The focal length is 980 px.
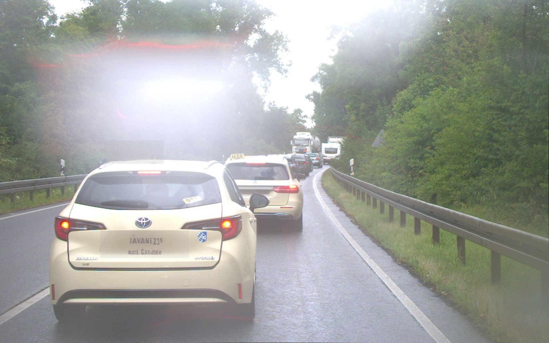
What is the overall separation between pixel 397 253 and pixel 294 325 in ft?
21.6

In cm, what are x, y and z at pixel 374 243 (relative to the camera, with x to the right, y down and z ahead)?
(172, 127, 1657)

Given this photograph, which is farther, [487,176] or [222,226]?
[487,176]

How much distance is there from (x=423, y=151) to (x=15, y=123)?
16000 millimetres

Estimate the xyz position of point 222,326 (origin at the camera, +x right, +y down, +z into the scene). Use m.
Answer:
(-0.41, 1.28, 7.96)

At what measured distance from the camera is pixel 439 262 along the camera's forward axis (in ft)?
41.8

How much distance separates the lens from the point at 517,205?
22.5 metres

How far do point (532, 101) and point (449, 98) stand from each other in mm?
10733

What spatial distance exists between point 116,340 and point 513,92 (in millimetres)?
22097

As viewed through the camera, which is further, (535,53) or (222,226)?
(535,53)

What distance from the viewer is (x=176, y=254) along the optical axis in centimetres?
774

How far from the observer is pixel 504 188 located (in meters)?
23.2

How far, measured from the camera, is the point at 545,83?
2261cm

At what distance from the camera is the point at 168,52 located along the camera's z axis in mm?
65415

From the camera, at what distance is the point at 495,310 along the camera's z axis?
9080mm

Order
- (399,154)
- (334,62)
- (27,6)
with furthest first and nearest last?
1. (334,62)
2. (27,6)
3. (399,154)

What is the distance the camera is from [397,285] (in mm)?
11239

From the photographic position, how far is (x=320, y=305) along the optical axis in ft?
32.0

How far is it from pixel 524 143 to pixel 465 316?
14.5 m

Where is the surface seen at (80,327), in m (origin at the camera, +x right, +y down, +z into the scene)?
(-1.55, 1.29, 7.93)

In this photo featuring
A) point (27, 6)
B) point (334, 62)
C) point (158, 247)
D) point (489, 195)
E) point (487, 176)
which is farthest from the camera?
point (334, 62)

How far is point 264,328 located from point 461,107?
25.2 m

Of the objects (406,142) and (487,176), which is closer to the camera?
(487,176)
